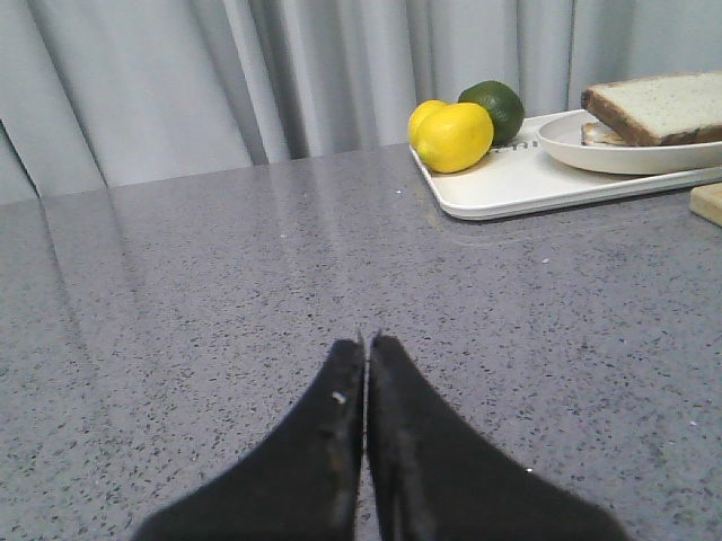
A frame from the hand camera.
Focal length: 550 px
> Work out how far the spot at [183, 312] is from the camera's viewpoint.
~35.6 centimetres.
> what is distance of the spot at [663, 49] to the camera
~72.2 centimetres.
> Let me know the depth of the spot at [591, 334].
~26.3 centimetres.
> How far away does the spot at [213, 35] sit from the point where this was shot?
~66.9 centimetres.
> Does the spot at [40, 32] lie farther from the camera than the spot at [419, 254]?
Yes.
> How far away does the spot at [649, 56] sit from the point where this was shot?
~73.2 centimetres.
